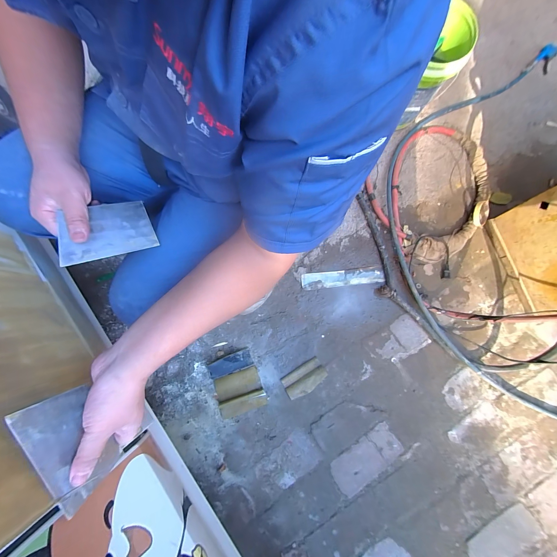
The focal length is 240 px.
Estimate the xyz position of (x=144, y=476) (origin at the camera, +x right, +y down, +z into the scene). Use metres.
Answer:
(-0.198, 0.293, 0.354)

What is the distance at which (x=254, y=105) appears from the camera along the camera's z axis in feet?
0.507

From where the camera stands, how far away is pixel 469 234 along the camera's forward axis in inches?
33.52

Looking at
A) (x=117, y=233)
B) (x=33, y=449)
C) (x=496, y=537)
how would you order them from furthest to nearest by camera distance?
(x=496, y=537) > (x=117, y=233) > (x=33, y=449)

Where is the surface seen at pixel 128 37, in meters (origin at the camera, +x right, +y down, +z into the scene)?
(-0.114, -0.183, 0.182)

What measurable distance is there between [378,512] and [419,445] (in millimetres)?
218

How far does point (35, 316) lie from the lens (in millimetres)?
367

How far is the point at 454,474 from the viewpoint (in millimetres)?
714

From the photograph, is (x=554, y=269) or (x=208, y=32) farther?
(x=554, y=269)

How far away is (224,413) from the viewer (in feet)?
2.362

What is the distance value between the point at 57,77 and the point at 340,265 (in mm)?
771

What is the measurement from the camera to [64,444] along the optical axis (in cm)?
26.5

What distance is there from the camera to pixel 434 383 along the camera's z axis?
0.765 m

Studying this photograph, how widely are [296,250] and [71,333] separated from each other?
399 millimetres

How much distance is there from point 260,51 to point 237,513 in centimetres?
95.2

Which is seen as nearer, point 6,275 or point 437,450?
point 6,275

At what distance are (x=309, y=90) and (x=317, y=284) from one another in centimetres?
71.4

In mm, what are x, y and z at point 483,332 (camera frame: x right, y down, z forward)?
(696, 185, 814)

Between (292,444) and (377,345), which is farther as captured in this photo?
(377,345)

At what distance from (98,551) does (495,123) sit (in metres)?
1.497

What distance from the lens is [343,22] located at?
0.369ft

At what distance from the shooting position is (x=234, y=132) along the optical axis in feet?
0.578

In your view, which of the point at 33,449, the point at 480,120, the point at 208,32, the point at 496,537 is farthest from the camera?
the point at 480,120
